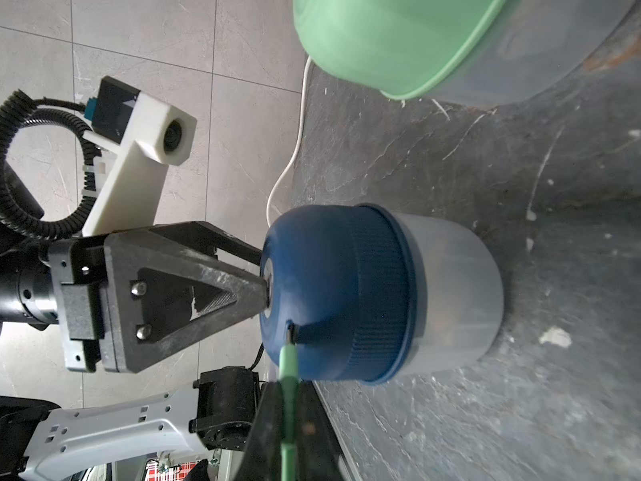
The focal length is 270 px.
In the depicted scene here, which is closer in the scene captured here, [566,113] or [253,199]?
[566,113]

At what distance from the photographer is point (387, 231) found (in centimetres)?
12.9

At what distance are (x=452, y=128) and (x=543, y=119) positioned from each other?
0.053 m

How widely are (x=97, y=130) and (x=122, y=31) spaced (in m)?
0.530

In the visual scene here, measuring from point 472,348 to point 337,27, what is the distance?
14.6 cm

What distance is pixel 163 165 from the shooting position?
15.8 centimetres

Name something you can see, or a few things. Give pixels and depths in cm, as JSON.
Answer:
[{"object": "green plug", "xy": [288, 357], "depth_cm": 9.0}]

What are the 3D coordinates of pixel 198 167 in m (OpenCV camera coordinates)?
(-0.271, -0.149, 0.566)

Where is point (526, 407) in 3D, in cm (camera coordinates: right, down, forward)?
(9.3, 7.1, 13.3)

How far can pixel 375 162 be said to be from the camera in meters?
0.264

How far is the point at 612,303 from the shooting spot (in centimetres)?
11.0

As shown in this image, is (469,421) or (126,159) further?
(469,421)

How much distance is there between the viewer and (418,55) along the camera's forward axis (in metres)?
0.101

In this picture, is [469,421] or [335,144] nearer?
[469,421]

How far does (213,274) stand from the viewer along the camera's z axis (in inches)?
5.07

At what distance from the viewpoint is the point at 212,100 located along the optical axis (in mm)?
550

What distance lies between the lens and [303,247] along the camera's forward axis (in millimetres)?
116

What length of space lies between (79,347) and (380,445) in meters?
0.231
